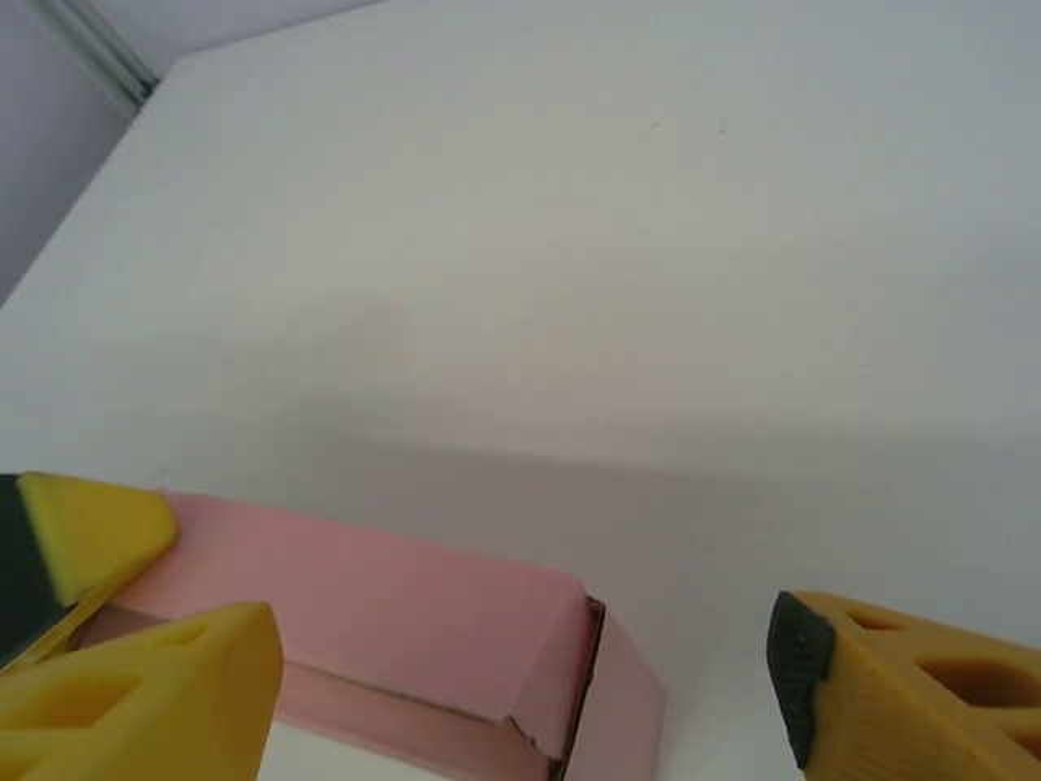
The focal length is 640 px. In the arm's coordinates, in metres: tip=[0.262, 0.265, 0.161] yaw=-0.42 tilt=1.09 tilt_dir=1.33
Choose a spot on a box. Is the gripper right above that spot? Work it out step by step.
Box: at (391, 610)
Going straight down, the gripper lands at: (672, 735)
Gap right in the image ≈ -0.044 m
Gap up in the image ≈ 0.015 m
Image right, in the arm's axes = (cos(yaw), sin(yaw)) = (cos(-0.42), sin(-0.42)) = (0.913, -0.408)
Image up, in the arm's axes = (-sin(yaw), cos(yaw)) = (0.408, 0.913)
Move = gap right × image right + gap up × image up = -0.044 × (0.913, -0.408) + 0.015 × (0.408, 0.913) = (-0.034, 0.032) m
Target = tip + move = (0.262, 0.265) + (-0.034, 0.032) = (0.228, 0.297) m
Distance to move = √((-0.034)² + 0.032²) = 0.047 m
Lined up (within 0.02 m)? 0.047 ≥ 0.02, so no
